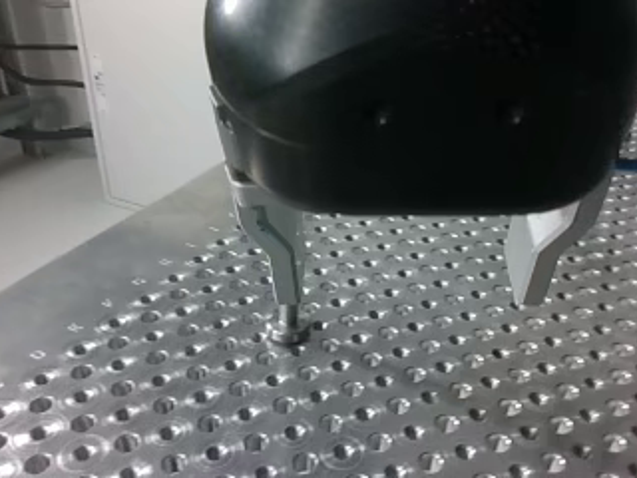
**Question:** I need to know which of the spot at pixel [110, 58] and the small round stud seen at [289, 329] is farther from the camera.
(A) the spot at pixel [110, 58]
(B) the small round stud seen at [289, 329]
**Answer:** A

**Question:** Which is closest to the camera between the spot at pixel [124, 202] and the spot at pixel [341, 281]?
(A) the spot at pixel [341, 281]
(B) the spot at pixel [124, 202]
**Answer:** A

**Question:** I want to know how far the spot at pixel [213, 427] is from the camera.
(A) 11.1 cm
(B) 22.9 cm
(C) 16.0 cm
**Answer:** B

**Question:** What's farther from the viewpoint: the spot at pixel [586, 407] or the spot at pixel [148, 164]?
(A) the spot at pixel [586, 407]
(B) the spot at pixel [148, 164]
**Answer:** B

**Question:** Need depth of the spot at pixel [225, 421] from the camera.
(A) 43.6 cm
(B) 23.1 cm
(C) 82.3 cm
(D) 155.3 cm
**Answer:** B

